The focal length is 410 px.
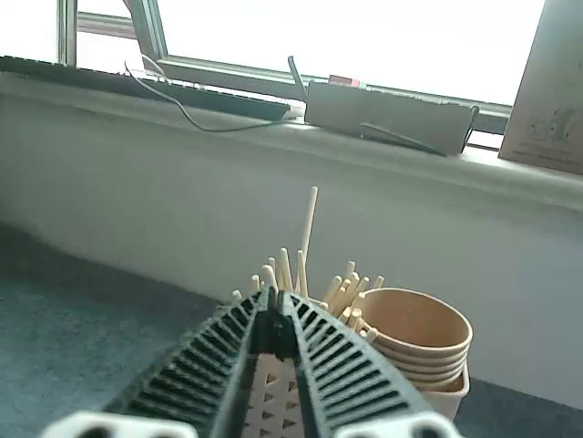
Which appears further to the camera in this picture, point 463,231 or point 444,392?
point 463,231

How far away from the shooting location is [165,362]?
9.1cm

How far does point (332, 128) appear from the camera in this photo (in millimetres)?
464

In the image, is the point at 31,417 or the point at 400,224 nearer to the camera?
the point at 31,417

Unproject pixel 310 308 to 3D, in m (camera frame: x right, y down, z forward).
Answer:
(0.002, 0.025, 0.116)

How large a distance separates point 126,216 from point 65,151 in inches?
5.27

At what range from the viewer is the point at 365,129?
1.469 ft

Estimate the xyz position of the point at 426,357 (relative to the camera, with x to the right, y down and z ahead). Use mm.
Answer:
(70, 78, 233)

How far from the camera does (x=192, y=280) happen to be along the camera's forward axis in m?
0.604

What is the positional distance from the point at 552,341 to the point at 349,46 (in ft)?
1.969

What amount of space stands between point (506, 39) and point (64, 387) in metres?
0.799

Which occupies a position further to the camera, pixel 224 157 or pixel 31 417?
pixel 224 157

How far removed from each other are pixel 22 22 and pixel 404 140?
63.8 cm

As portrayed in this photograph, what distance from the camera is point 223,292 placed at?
0.593 metres

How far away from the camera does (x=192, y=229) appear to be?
1.903 feet

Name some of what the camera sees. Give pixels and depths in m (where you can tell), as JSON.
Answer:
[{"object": "bright window", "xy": [364, 41]}, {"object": "pale wall", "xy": [137, 182], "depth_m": 0.588}]

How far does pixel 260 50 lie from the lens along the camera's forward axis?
858 mm

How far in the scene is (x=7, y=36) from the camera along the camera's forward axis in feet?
2.097
